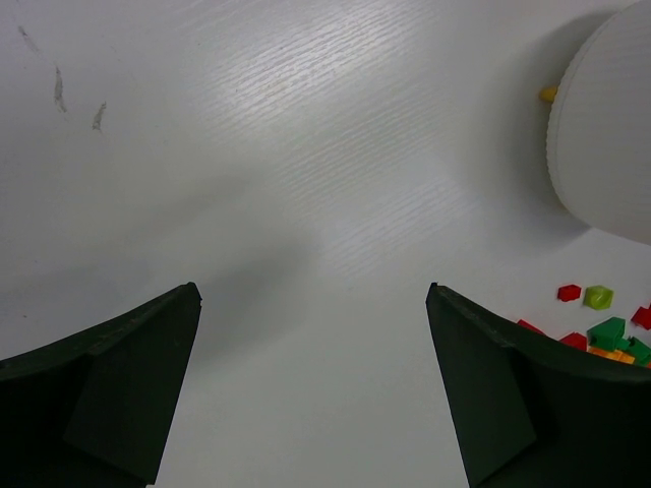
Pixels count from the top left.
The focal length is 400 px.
Q: Do the gripper's fingertips sit more than 20 cm away from the red lego brick at column 571, row 292, measured in a straight line?
A: yes
Q: Would the small green brick at column 597, row 299 be too far away for the gripper fingertips to reach if they can move at most 20 cm in a straight line?
A: yes
